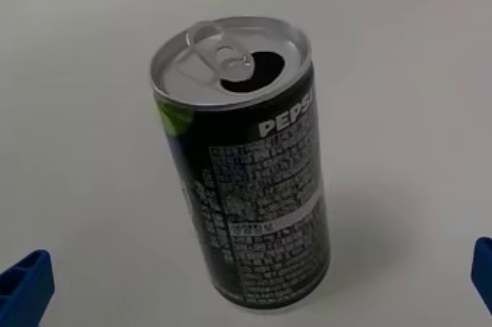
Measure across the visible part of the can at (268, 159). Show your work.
Physical size ≈ 4.7 cm
Edge pixels: (179, 172), (319, 153)
Size in pixels = √((319 − 179)² + (172 − 153)²) = 141 px
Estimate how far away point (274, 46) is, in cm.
18.1
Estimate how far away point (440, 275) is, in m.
0.221
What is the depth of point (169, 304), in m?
0.227
